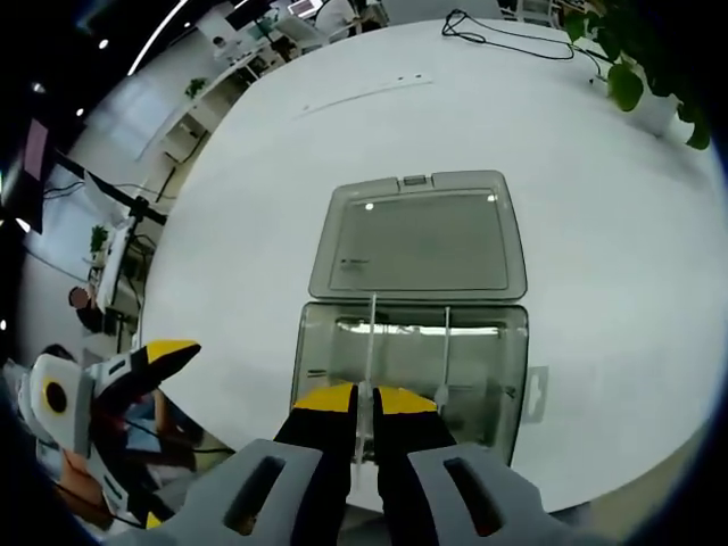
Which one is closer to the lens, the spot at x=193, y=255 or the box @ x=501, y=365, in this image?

the box @ x=501, y=365

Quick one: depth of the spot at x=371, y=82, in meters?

0.344 meters

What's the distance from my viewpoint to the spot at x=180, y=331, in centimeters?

32.1 centimeters

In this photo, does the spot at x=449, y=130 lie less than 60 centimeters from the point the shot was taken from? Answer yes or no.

yes

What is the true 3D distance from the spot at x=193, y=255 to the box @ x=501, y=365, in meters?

0.487 meters

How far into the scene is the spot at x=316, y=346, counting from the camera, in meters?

0.188 meters

